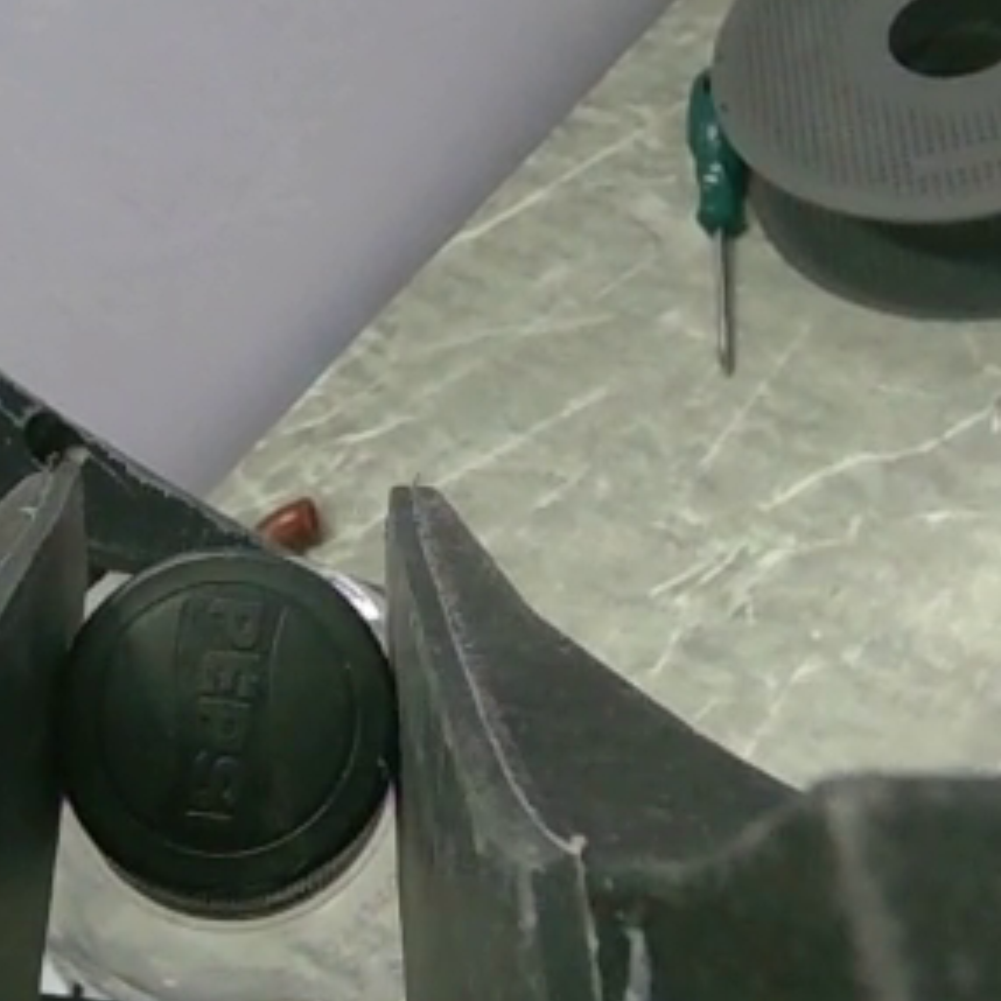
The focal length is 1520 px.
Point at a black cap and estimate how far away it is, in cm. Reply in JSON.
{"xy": [229, 743], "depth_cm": 12.4}
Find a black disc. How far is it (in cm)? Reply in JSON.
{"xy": [971, 71], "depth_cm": 62.1}
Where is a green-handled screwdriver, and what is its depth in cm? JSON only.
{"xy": [715, 211], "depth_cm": 67.8}
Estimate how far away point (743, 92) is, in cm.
63.7
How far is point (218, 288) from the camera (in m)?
0.72
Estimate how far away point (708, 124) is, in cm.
69.2
